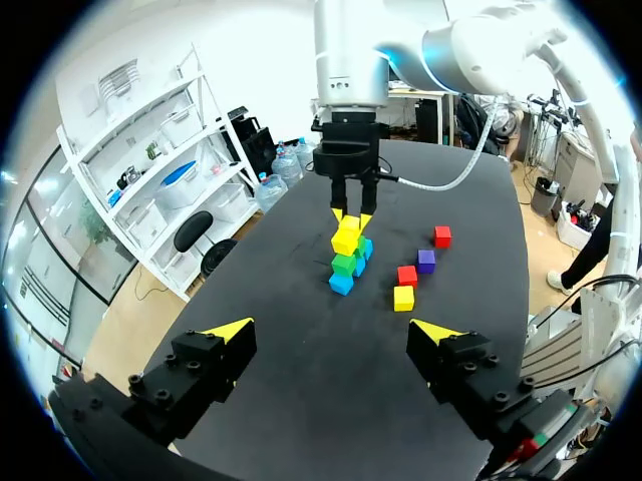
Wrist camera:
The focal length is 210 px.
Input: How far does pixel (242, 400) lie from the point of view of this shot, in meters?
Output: 0.261
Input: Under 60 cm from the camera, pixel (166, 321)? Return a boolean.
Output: false
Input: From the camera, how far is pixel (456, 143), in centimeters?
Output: 216.6
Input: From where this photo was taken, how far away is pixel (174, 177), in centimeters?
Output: 118.4
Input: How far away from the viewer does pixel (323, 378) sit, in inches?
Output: 10.8
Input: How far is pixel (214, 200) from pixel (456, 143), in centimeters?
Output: 289.2
